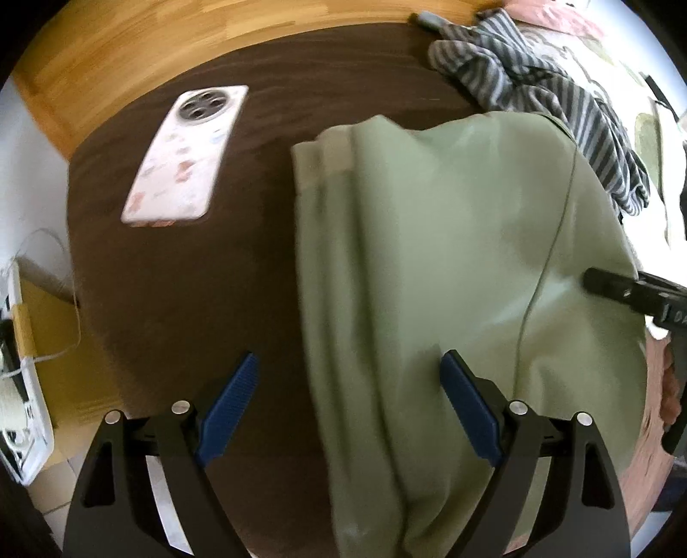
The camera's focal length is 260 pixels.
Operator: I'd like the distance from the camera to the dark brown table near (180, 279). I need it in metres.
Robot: Approximately 0.14 m.
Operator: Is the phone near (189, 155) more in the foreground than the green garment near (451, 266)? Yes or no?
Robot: No.
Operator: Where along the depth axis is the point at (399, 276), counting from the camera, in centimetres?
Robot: Approximately 11 cm.
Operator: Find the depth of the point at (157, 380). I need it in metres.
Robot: Approximately 0.12 m.
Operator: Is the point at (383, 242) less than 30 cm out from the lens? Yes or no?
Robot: Yes.
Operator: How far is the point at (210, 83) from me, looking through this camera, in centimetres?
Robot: Approximately 18 cm.
